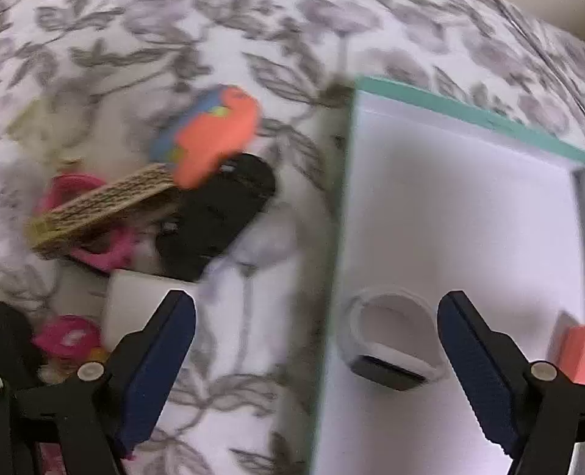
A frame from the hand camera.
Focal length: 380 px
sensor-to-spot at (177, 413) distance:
0.18 meters
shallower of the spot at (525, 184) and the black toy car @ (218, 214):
the black toy car @ (218, 214)
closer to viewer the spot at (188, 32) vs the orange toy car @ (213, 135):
the orange toy car @ (213, 135)
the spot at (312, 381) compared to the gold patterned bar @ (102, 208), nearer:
the gold patterned bar @ (102, 208)
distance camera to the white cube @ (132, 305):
0.16 meters
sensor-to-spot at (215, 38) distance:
0.25 meters
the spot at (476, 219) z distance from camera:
0.23 meters
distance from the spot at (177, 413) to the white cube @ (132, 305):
0.06 meters
